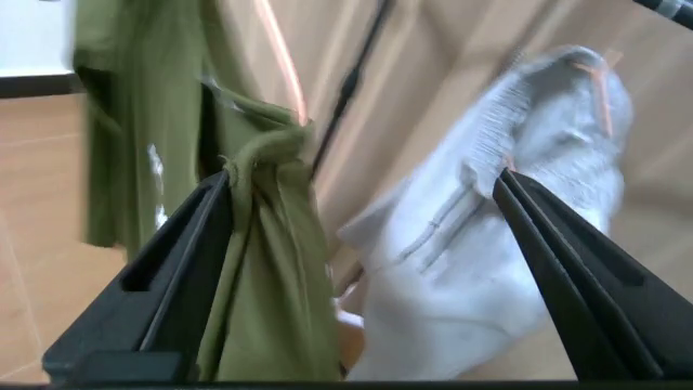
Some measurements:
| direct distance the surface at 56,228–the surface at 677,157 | 160.3 centimetres. |
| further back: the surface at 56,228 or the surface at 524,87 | The surface at 56,228. |
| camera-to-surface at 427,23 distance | 74.1 centimetres. |
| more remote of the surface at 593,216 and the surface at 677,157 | The surface at 677,157. |
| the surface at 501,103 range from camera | 47.8 centimetres. |
